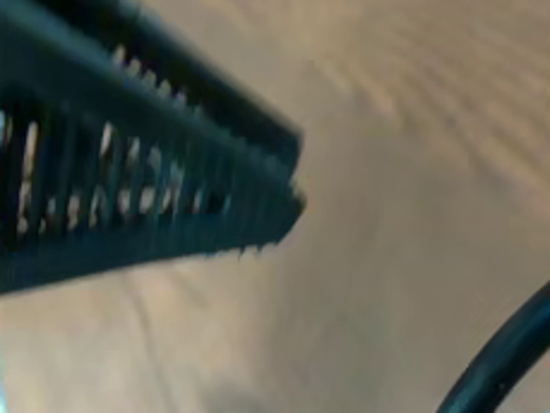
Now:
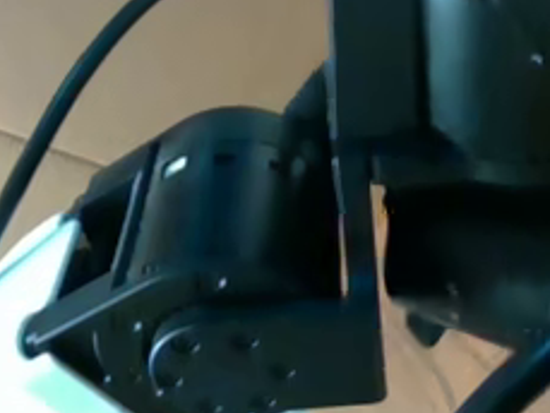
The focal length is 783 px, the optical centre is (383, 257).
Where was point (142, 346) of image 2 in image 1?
moved
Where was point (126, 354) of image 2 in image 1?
moved
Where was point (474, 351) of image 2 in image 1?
[170, 267]
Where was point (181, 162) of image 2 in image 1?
moved
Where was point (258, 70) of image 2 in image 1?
out of view
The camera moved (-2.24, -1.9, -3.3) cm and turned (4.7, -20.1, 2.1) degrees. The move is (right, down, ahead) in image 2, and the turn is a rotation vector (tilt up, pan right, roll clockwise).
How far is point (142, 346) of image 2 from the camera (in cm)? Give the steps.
In image 1: it moved, so can't triangulate
Depth by eye: about 17.5 cm
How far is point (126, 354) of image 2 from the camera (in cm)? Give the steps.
In image 1: it moved, so can't triangulate
Depth by eye: about 17.6 cm
